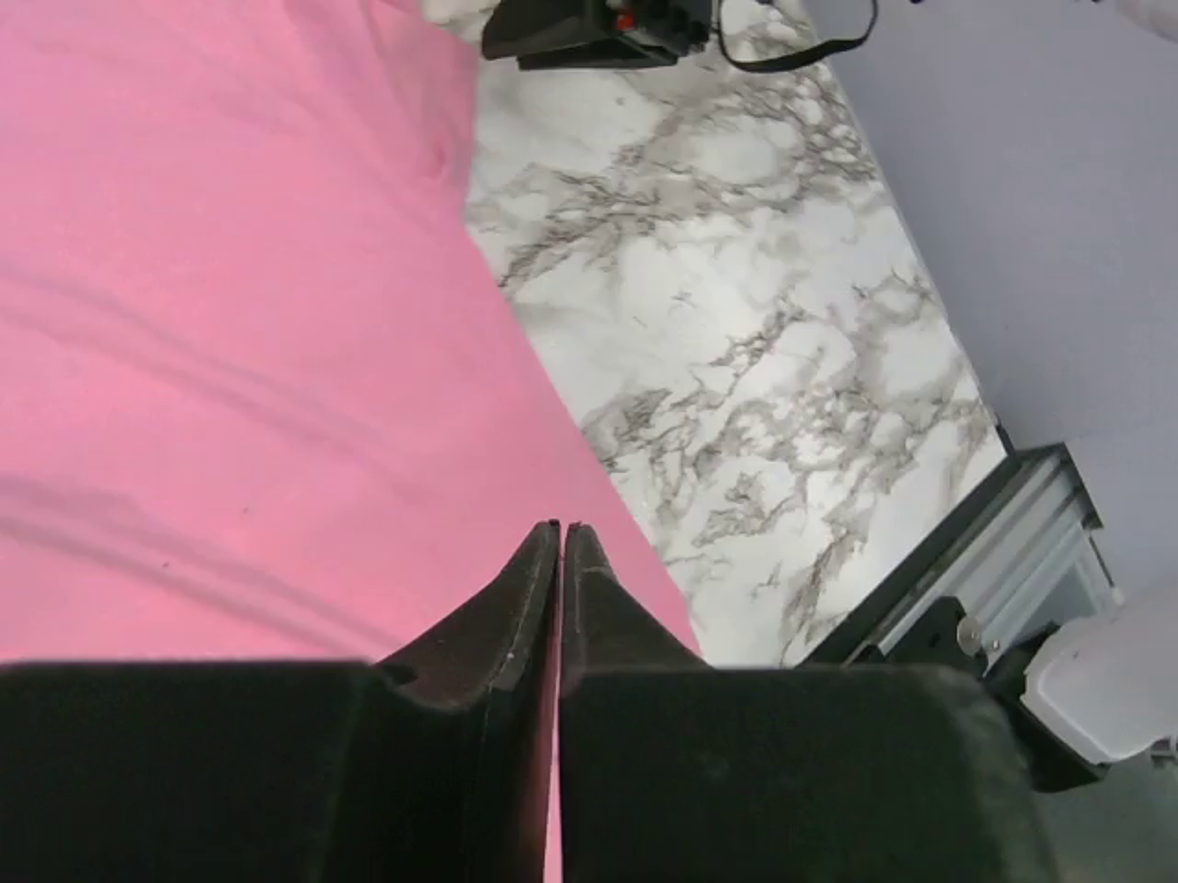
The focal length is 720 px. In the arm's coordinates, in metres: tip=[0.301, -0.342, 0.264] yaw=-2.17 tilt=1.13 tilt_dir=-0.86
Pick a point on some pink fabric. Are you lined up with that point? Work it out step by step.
Pink fabric: pixel (288, 431)
Where the gripper would land, going straight down: (347, 570)
Error right in the picture ≈ -0.033 m
Error up in the picture ≈ 0.067 m
Picture right, in the arm's axes = (cos(yaw), sin(yaw)) = (cos(-2.17), sin(-2.17)) = (-0.564, -0.826)
Picture up, in the arm's axes = (-sin(yaw), cos(yaw)) = (0.826, -0.564)
Move = error right · picture right + error up · picture up = -0.033 · (-0.564, -0.826) + 0.067 · (0.826, -0.564) = (0.074, -0.011) m
Target = tip + move = (0.301, -0.342) + (0.074, -0.011) = (0.375, -0.353) m
Length of the move = √(0.074² + (-0.011)²) = 0.075 m
Lined up (within 0.02 m)? 0.075 ≥ 0.02, so no
